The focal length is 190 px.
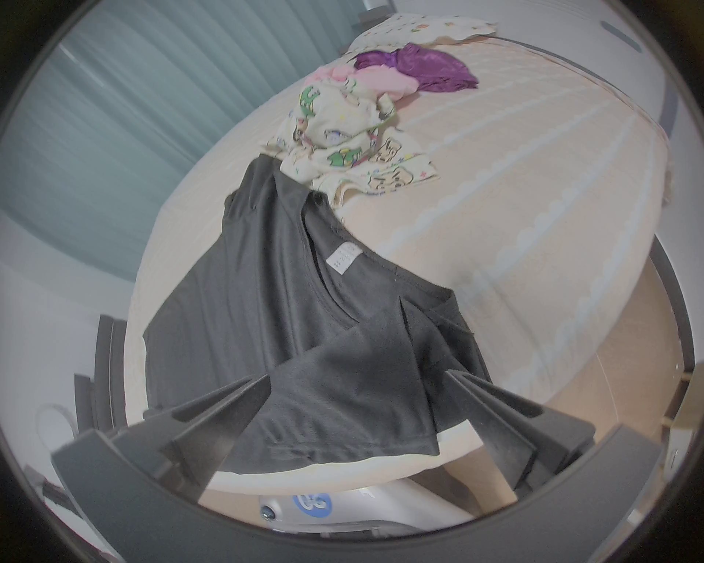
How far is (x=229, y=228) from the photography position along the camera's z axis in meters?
0.285

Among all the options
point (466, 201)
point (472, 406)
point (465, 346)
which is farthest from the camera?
point (466, 201)

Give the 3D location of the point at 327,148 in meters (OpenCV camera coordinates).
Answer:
(-0.030, -0.167, 0.208)

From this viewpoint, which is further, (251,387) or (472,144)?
(472,144)

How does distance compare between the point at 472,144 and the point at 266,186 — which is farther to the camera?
the point at 266,186

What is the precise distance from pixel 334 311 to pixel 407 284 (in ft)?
0.218

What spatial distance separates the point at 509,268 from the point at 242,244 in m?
0.323

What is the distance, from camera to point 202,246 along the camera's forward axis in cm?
32.9

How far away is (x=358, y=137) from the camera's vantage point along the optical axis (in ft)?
0.634

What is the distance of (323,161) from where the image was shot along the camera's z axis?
0.705ft

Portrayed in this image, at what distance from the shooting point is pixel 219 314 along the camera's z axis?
0.739ft

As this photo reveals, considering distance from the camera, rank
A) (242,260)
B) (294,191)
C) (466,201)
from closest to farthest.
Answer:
(466,201) < (294,191) < (242,260)

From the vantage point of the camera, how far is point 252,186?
287 mm

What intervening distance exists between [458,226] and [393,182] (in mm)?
89

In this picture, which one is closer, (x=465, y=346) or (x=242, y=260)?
(x=465, y=346)

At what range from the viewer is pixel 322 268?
185 mm

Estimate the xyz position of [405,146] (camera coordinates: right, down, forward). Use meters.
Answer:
(0.068, -0.170, 0.204)

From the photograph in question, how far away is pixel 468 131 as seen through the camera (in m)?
0.188

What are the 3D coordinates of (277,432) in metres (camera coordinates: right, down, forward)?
(-0.065, 0.131, 0.132)

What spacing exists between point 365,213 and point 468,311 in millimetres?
139

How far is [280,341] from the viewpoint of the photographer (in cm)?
17.1

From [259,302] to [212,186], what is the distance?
512mm

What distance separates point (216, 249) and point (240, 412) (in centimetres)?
31.3
